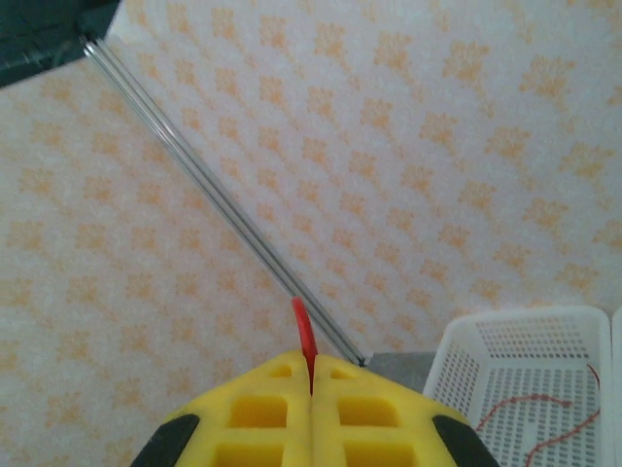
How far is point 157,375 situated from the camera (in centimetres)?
69.9

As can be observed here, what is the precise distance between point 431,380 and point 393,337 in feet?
0.823

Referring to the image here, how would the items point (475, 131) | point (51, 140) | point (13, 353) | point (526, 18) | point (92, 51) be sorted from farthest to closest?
1. point (92, 51)
2. point (51, 140)
3. point (13, 353)
4. point (475, 131)
5. point (526, 18)

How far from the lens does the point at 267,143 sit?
71.4cm

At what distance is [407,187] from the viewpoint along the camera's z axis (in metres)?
0.627

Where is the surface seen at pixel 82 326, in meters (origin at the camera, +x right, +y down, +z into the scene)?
(-0.395, 0.163, 0.638)

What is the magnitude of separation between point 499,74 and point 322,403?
50.4 cm

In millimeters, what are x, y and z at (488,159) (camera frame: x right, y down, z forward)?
(244, -100, 532)

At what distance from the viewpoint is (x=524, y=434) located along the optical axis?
0.591 m

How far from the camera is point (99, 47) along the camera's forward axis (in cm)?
74.3

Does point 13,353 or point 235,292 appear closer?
point 13,353

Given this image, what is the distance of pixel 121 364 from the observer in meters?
0.665

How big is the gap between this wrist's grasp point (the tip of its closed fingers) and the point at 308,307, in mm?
867

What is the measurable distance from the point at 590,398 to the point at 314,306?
0.571 metres

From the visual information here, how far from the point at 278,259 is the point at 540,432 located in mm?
600

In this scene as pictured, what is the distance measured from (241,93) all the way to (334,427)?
2.235ft

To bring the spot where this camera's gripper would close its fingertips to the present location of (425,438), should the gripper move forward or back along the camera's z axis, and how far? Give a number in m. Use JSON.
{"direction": "back", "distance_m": 0.036}

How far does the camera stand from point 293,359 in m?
0.085

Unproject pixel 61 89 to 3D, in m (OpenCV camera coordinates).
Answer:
(-0.475, -0.263, 0.705)

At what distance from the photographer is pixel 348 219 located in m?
0.737

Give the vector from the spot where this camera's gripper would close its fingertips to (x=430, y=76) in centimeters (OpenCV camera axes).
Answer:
(15.2, -23.9, 40.8)

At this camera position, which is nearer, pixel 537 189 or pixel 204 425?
pixel 204 425

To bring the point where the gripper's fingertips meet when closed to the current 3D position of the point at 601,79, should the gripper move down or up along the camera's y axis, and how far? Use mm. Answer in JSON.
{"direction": "up", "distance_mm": 202}

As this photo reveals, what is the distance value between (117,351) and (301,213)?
426mm

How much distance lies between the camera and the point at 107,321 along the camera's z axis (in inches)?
26.20

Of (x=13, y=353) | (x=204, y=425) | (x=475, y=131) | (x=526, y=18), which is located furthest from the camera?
(x=13, y=353)

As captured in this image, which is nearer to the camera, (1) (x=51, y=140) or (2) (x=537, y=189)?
(2) (x=537, y=189)
